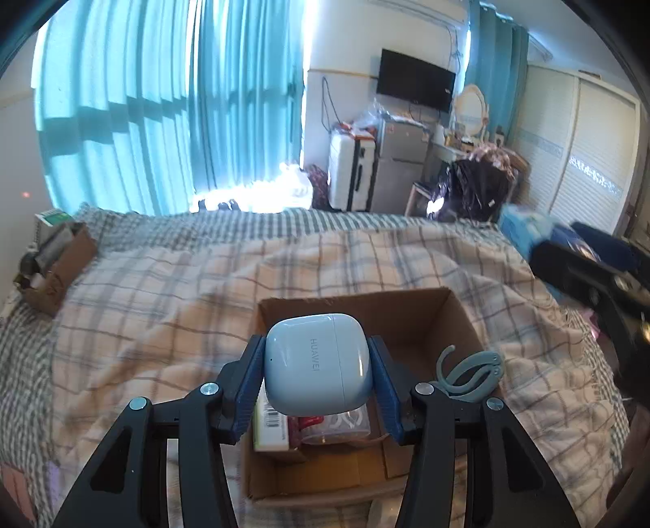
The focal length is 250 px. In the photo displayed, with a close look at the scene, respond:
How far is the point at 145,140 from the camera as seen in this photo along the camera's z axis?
977 mm

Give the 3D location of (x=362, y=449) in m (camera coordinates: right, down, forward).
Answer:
(0.050, 0.184, 0.221)

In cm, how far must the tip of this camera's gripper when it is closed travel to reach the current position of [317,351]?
3.1

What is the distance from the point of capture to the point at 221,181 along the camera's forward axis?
2053 millimetres

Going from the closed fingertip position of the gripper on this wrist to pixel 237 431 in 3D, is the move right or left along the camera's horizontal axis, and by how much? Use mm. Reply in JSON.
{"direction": "left", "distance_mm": 24}

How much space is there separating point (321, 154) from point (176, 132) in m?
1.196

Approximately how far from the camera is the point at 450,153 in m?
1.619

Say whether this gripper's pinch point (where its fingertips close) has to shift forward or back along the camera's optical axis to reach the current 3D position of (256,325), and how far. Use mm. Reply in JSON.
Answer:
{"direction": "forward", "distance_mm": 93}

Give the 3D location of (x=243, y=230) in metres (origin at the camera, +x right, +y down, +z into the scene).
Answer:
(-0.147, -0.098, 0.486)

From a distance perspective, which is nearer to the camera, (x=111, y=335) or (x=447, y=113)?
(x=111, y=335)

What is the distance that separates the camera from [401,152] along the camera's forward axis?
1.632m

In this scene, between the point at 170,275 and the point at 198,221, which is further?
the point at 198,221

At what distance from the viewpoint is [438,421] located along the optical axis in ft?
0.195

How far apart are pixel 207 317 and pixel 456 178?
1.348 metres

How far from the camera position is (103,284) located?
0.970 ft

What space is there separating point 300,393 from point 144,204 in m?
1.419

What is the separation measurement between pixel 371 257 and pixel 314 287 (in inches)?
4.51

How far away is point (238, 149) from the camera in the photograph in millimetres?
1892

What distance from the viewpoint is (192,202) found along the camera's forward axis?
181.6 cm

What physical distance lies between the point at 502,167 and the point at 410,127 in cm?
79.3

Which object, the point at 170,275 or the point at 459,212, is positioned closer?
the point at 170,275

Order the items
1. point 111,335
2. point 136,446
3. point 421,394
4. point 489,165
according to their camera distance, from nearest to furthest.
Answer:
point 136,446, point 421,394, point 111,335, point 489,165

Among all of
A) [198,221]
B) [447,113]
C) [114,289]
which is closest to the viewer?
[114,289]

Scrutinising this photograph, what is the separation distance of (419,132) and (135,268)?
1.950 meters

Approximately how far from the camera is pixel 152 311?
28.9cm

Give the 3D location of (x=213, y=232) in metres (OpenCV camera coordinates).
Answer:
(-0.213, -0.094, 0.483)

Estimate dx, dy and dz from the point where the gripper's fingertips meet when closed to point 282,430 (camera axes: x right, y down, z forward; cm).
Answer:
(-2.3, 7.4, 2.3)
